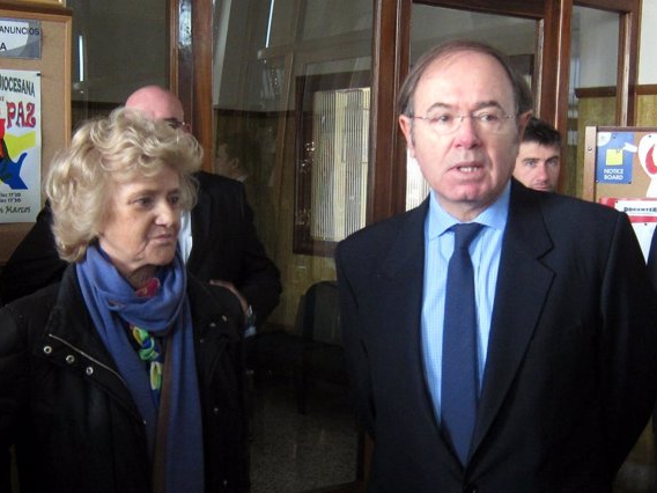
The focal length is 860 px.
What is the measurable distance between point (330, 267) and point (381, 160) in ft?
1.70

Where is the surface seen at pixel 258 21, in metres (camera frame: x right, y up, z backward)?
(-0.28, 0.90, -3.41)

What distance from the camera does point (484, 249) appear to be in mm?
1798

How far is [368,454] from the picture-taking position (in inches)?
150

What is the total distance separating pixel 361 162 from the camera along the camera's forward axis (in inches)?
147

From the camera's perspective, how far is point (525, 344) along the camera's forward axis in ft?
5.53

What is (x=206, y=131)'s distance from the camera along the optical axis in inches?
127

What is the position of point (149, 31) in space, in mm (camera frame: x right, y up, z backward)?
(-647, 777, -3098)

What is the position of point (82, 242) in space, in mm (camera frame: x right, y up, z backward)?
(-529, 9, -1838)

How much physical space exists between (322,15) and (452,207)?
6.69ft

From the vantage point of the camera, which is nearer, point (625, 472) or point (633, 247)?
point (633, 247)

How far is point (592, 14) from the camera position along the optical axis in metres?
4.69

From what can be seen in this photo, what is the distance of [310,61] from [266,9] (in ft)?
0.96

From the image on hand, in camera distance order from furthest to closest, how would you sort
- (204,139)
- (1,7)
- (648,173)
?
(648,173) → (204,139) → (1,7)

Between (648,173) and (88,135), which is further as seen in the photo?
(648,173)

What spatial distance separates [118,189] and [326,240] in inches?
77.5

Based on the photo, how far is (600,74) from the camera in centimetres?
477

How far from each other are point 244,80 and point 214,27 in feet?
0.79

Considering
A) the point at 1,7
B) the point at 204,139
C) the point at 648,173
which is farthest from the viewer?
the point at 648,173

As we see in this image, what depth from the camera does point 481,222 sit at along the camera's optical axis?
5.90 ft

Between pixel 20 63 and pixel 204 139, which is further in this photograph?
pixel 204 139

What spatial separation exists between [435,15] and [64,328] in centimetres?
268

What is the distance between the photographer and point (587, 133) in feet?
13.2
